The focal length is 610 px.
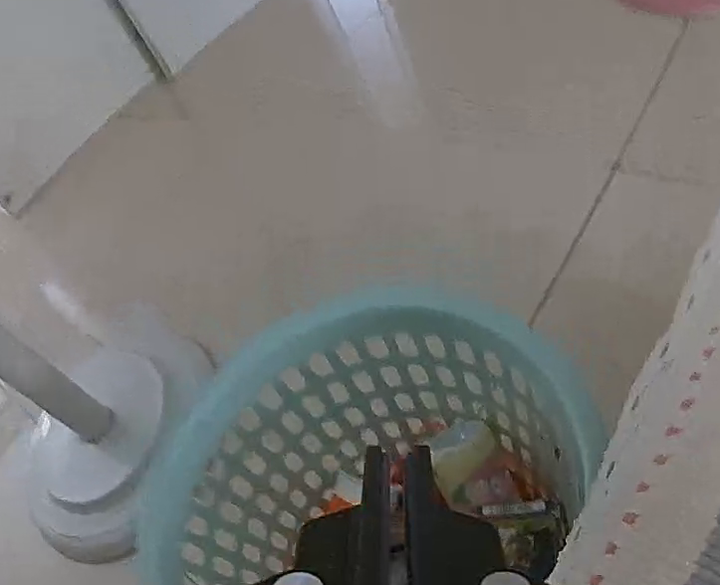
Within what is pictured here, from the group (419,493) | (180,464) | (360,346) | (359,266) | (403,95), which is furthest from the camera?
(403,95)

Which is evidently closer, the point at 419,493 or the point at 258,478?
the point at 419,493

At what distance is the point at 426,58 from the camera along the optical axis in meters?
1.269

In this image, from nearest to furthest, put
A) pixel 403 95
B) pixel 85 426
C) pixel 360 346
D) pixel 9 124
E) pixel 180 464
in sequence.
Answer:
pixel 180 464
pixel 360 346
pixel 85 426
pixel 403 95
pixel 9 124

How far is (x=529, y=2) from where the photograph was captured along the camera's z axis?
129.7 cm

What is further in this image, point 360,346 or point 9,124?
point 9,124

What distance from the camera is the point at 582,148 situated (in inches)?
35.60

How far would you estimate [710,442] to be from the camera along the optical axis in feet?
0.619

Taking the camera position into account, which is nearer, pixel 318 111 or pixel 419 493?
pixel 419 493

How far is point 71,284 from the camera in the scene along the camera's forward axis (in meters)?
1.223

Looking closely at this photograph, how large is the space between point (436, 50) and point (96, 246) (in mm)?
866

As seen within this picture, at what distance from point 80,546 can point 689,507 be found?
798 millimetres

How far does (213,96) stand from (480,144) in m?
0.864

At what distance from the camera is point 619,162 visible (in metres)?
0.855

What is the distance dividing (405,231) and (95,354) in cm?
54.4

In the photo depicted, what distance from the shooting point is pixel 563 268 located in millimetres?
769

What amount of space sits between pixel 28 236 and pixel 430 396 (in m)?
1.449

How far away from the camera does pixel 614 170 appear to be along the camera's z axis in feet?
2.775

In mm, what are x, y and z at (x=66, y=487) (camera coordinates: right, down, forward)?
(-426, 274, 779)

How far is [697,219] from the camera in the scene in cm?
73.2

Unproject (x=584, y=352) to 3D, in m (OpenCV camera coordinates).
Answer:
(0.259, 0.069, 0.677)

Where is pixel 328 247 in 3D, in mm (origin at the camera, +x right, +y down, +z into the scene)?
(-50, -72, 970)

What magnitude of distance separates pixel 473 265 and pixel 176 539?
587 mm
